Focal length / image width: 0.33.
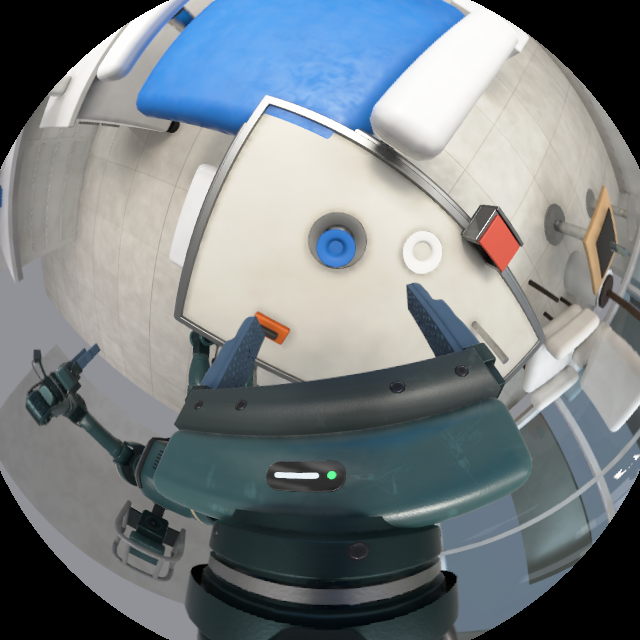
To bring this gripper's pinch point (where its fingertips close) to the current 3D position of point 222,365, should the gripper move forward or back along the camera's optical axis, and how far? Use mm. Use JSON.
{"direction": "back", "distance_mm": 43}

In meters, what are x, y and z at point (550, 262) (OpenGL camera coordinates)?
(1.956, 0.488, -0.991)

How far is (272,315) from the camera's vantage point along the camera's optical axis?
47.6 centimetres

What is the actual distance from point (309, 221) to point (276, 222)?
63 millimetres

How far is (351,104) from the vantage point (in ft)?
0.79

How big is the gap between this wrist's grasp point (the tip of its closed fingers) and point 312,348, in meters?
0.37

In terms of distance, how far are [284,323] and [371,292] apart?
20.6cm

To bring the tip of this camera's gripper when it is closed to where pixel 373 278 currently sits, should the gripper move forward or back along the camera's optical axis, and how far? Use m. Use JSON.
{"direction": "forward", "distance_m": 0.265}

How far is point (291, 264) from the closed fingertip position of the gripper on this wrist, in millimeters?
289

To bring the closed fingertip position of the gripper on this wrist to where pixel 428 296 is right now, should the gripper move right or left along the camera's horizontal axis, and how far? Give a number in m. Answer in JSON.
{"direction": "right", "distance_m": 0.058}

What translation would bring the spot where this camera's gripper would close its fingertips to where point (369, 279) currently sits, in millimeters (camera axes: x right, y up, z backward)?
(92, 76, -267)

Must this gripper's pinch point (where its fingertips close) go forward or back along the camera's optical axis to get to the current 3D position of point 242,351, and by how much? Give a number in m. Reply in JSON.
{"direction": "back", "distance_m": 0.025}

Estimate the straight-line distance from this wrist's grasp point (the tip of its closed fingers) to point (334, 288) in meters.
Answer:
0.29

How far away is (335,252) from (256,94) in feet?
1.23

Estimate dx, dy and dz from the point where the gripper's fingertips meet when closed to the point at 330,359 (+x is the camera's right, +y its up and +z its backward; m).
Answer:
(0.018, -0.105, -0.378)

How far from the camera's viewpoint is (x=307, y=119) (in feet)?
0.87

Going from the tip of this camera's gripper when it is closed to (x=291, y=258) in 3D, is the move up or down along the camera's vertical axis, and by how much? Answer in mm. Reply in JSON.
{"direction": "up", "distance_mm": 116}

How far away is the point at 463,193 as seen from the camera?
912mm

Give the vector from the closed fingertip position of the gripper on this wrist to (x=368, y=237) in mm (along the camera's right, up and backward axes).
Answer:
(84, 150, -224)

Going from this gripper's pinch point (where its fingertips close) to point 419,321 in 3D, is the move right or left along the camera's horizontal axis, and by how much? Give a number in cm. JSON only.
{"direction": "right", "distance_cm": 5.4}
